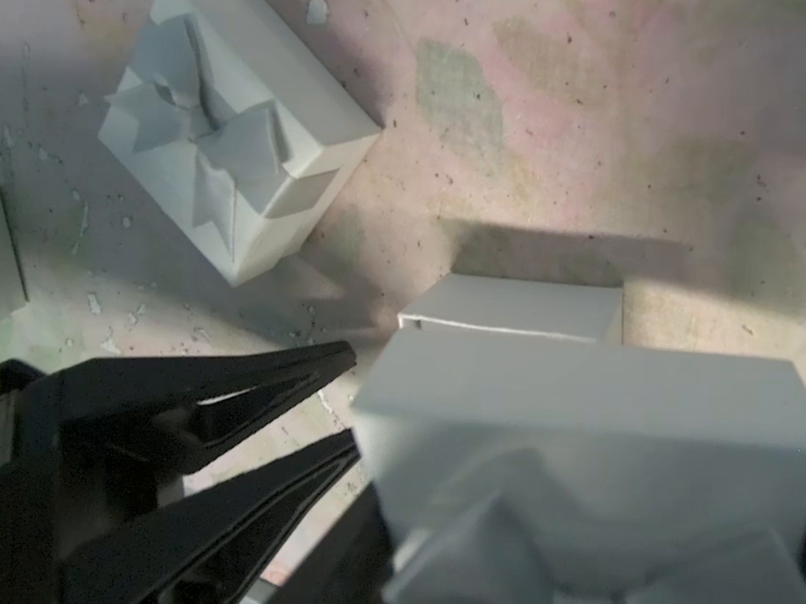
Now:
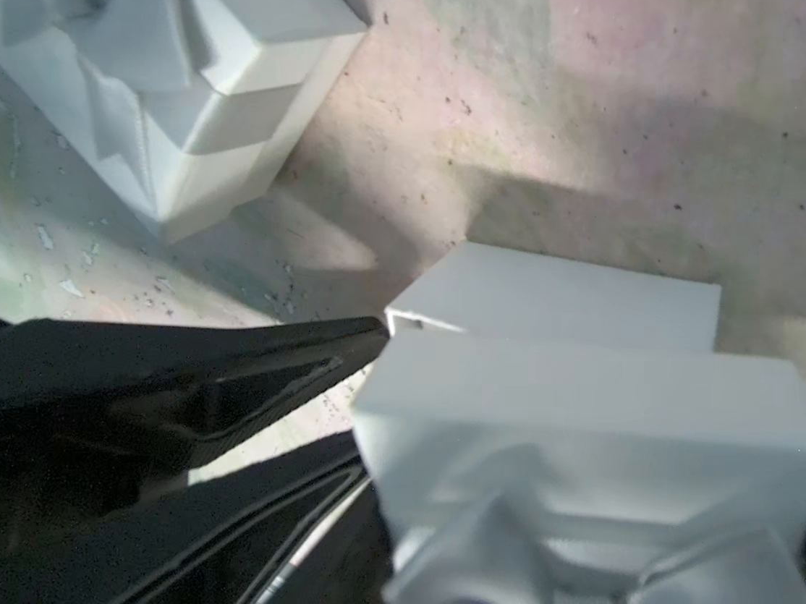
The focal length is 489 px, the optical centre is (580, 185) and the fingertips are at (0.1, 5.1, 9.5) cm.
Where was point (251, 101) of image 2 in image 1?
[309, 182]
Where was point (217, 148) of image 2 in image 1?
[282, 214]
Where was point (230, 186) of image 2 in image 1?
[283, 242]
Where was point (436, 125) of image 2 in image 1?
[429, 192]
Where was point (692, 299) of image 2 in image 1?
[606, 299]
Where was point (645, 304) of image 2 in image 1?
[572, 302]
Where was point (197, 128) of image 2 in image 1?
[273, 200]
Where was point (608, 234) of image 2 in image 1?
[548, 260]
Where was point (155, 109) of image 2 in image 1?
[244, 189]
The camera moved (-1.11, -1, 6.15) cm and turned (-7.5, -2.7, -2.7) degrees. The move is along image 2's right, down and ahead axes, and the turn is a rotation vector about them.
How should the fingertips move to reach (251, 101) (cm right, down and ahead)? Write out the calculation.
Same point in image 1: (309, 182)
Lens distortion: small
Corrected for the turn = (309, 182) rotated by (7.5, 2.7, 2.7) degrees = (338, 106)
Disparity in x = 338 - 251 = 87 px
Pixels from centre = 338 - 580 = -242 px
Depth = (focal length × move right - pixels from centre × move ahead) / disparity = (489 × (-1.11) - (-242) × 6.15) / 87 = (-542.79 - (-1488.3)) / 87 = 945.51 / 87 = 10.9 cm
Right of the camera ≈ -7.4 cm
Down from the camera ≈ -1.7 cm
Offset = (right, down, depth) - fingertips = (-7.4, -1.7, 10.9) - (0.1, 5.1, 9.5) = (-7.5, -6.8, 1.4) cm
Would closing now pinch that exact spot? no
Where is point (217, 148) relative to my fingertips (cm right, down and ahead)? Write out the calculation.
Same point in image 1: (282, 214)
Lens distortion: small
Corrected for the turn = (282, 214) rotated by (7.5, 2.7, 2.7) degrees = (313, 137)
Disparity in x = 313 - 217 = 96 px
Pixels from centre = 313 - 580 = -267 px
Depth = (focal length × move right - pixels from centre × move ahead) / disparity = (489 × (-1.11) - (-267) × 6.15) / 96 = (-542.79 - (-1642.05)) / 96 = 1099.26 / 96 = 11.5 cm
Right of the camera = (x - centre x) × depth / focal length = (217 - 580) × 11.5 / 489 = -8.5 cm
Down from the camera = (y - centre y) × depth / focal length = (148 - 185) × 11.5 / 489 = -0.9 cm
Offset = (right, down, depth) - fingertips = (-8.5, -0.9, 11.5) - (0.1, 5.1, 9.5) = (-8.6, -6.0, 2.0) cm
Would closing now pinch that exact spot? no
